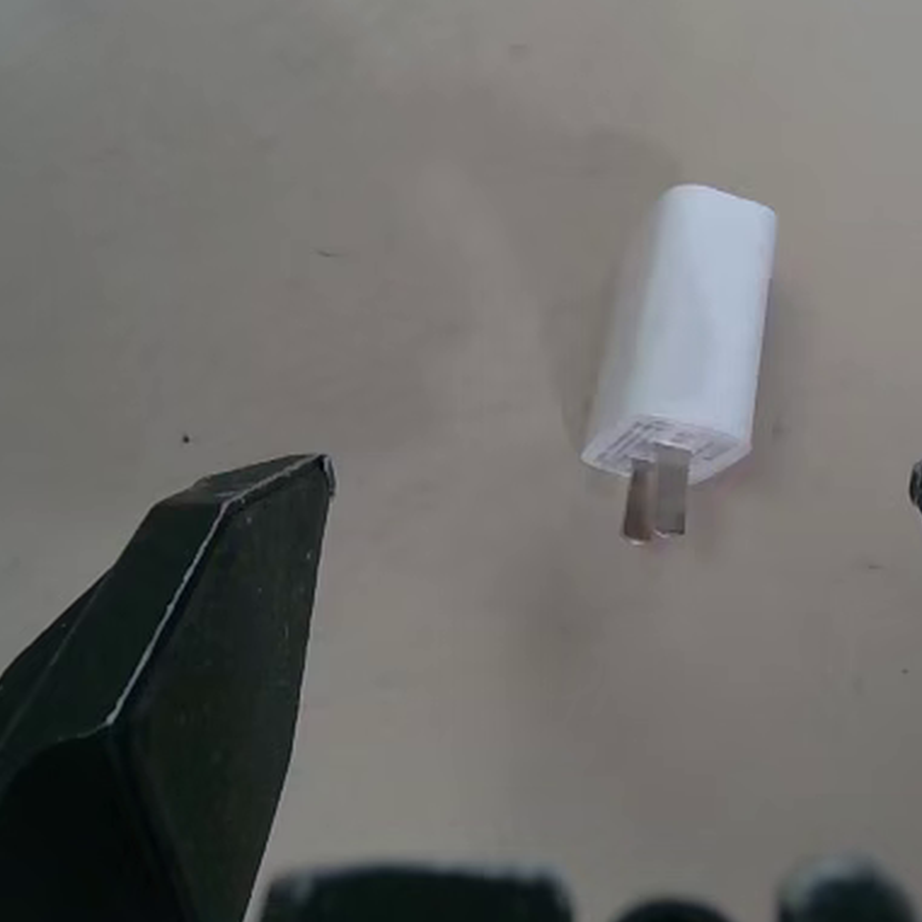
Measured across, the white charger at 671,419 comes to 30 mm.
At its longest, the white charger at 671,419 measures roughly 69 mm.
